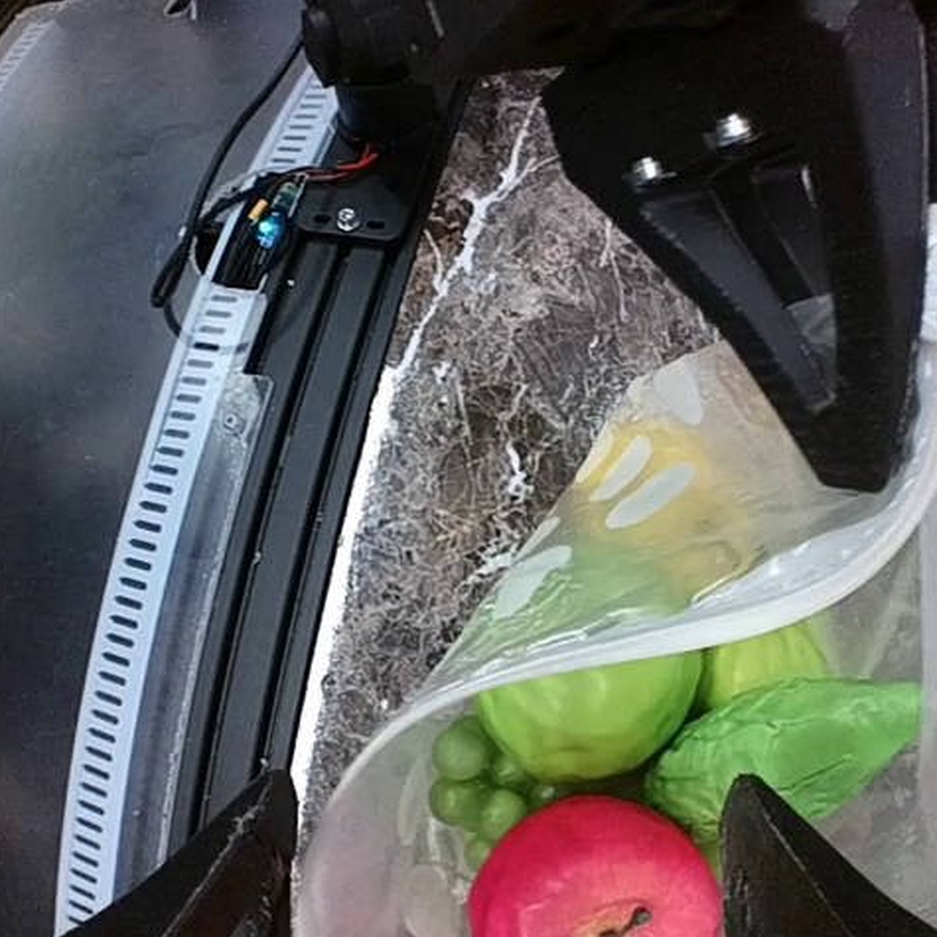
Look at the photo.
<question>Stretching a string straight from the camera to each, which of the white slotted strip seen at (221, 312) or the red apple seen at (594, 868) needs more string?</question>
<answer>The white slotted strip</answer>
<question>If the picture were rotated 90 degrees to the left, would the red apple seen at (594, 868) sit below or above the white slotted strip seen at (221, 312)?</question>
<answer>Above</answer>
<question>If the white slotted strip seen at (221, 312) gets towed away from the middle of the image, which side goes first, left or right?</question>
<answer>Left</answer>
